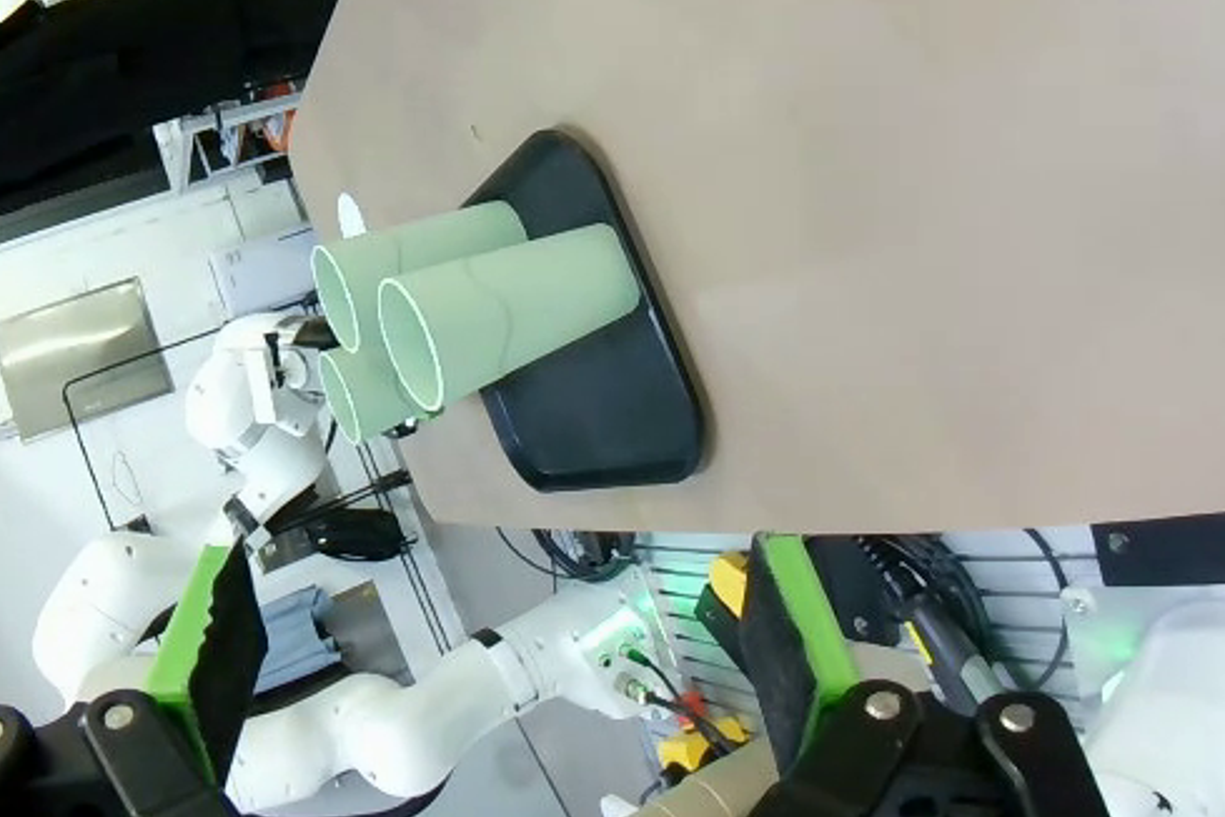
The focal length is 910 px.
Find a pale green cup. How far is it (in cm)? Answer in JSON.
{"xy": [469, 322], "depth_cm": 53.4}
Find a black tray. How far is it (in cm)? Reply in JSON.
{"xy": [604, 412], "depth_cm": 69.8}
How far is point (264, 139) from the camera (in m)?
3.907
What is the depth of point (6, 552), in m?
3.746
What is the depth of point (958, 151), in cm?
35.1
